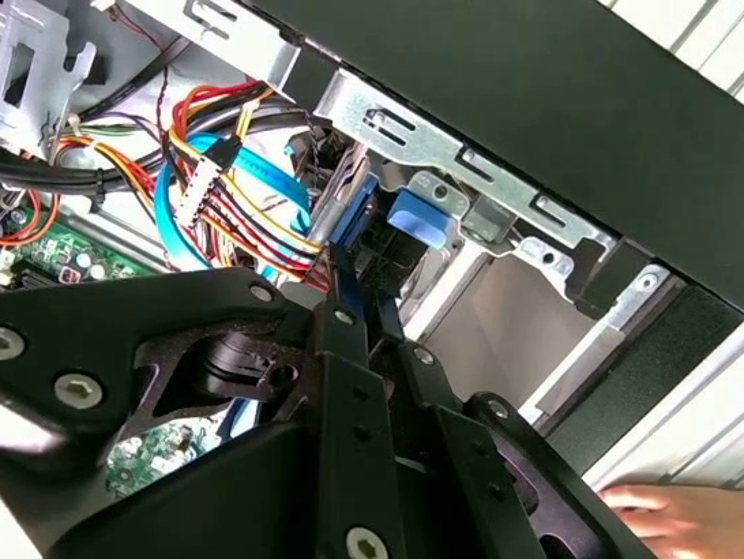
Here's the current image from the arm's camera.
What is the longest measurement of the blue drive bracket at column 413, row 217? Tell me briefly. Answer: Approximately 0.6 inches.
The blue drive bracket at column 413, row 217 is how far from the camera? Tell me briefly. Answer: Looks like 5.7 inches.
